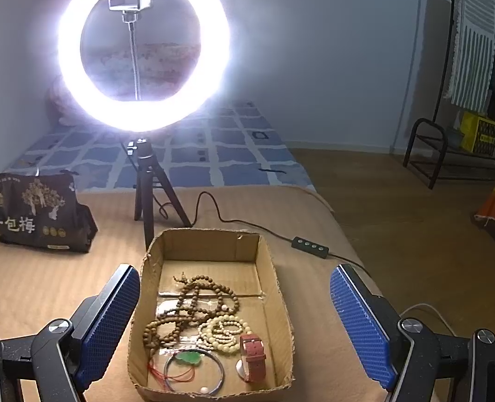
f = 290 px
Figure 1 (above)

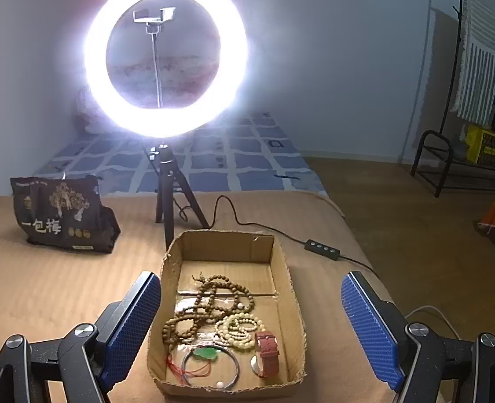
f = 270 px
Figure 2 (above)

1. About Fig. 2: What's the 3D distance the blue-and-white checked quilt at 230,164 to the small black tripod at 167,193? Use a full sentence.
Measured point to point, the blue-and-white checked quilt at 230,164 and the small black tripod at 167,193 are 440 mm apart.
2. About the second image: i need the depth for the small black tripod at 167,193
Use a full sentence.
Looking through the camera, the small black tripod at 167,193 is about 448 mm away.
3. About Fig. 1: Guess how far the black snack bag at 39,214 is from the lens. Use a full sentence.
From the look of it, the black snack bag at 39,214 is 411 mm from the camera.
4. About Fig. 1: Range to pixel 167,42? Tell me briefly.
From the lens, pixel 167,42 is about 332 mm away.
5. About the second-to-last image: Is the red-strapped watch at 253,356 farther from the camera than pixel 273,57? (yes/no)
no
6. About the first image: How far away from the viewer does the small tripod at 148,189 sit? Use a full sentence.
The camera sees the small tripod at 148,189 at a depth of 442 mm.
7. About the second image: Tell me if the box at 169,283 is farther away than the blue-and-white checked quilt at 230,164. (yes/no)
no
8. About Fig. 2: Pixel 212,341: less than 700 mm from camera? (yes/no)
yes
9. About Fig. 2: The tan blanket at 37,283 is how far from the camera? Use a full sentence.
Relative to the camera, the tan blanket at 37,283 sits at a depth of 363 mm.
